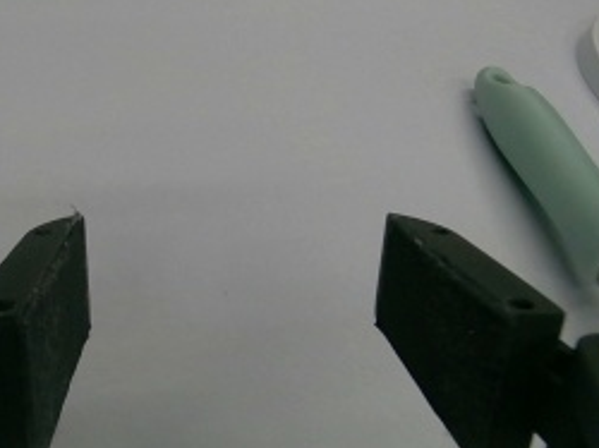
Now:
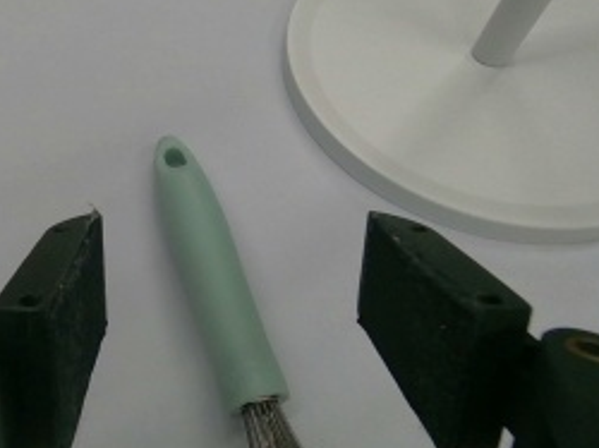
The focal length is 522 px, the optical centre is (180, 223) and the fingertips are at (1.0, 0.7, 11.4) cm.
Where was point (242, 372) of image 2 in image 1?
out of view
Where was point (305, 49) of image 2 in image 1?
out of view
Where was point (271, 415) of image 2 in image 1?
out of view
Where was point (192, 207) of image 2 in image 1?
[534, 108]
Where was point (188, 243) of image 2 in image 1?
[531, 133]
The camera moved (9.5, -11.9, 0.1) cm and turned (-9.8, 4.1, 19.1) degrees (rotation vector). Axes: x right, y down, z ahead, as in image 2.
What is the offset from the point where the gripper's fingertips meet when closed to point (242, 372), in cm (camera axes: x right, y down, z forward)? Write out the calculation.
Match in image 1: out of view, so can't triangulate
Depth by eye ~ 16.8 cm
Right of the camera = (x - centre x) * depth / focal length = (242 - 180) * 16.8 / 522 = 2.0 cm
Down from the camera = (y - centre y) * depth / focal length = (372 - 223) * 16.8 / 522 = 4.8 cm
From the fingertips = (right, down, depth) - fingertips = (2.0, 4.8, 16.8) - (1.0, 0.7, 11.4) = (1.0, 4.1, 5.4) cm
If I closed now, would that point be between the fingertips? no
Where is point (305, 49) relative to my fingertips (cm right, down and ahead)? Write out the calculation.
Match in image 1: out of view, so can't triangulate
Depth by eye ~ 26.6 cm
Right of the camera = (x - centre x) * depth / focal length = (305 - 180) * 26.6 / 522 = 6.4 cm
Down from the camera = (y - centre y) * depth / focal length = (49 - 223) * 26.6 / 522 = -8.9 cm
From the fingertips = (right, down, depth) - fingertips = (6.4, -8.9, 26.6) - (1.0, 0.7, 11.4) = (5.4, -9.6, 15.2) cm
If I closed now, would that point be between the fingertips? no
